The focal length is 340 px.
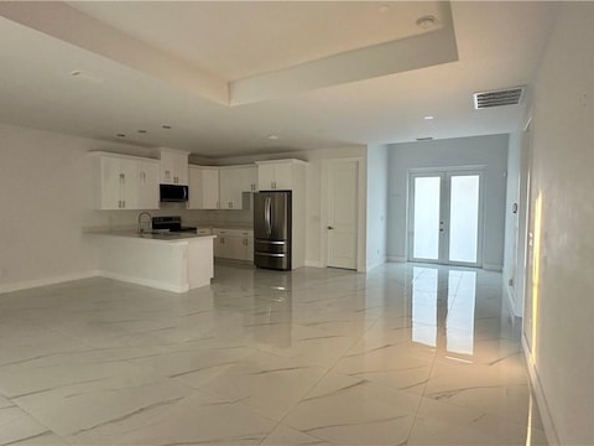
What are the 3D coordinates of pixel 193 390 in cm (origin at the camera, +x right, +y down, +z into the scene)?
(-78, 128, 262)

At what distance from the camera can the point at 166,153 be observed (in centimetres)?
746

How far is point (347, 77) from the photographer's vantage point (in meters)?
3.29

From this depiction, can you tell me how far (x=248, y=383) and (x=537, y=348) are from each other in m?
2.30

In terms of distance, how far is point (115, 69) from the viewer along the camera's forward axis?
3111 mm

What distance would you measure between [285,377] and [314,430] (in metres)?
0.71

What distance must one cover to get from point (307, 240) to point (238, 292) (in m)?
2.72

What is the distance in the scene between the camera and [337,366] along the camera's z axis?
2.98 meters

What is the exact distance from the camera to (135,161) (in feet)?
22.4

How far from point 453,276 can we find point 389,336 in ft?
12.1

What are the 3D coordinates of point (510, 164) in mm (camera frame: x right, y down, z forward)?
(3969, -1091, 6146)

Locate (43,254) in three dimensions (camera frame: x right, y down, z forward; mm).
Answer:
(-4277, 535, 5918)

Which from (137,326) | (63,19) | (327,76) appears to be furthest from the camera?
(137,326)

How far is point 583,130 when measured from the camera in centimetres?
159

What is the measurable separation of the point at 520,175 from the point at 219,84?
407 cm

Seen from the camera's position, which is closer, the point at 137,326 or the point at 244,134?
the point at 137,326

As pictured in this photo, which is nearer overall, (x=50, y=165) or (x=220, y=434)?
(x=220, y=434)

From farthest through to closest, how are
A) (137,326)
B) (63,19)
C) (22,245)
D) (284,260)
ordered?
1. (284,260)
2. (22,245)
3. (137,326)
4. (63,19)

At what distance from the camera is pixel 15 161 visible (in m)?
5.56

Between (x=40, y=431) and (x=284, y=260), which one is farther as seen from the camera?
(x=284, y=260)

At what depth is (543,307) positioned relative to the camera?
2.44m

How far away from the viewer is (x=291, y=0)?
2419 mm

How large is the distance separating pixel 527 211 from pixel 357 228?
3.95 metres
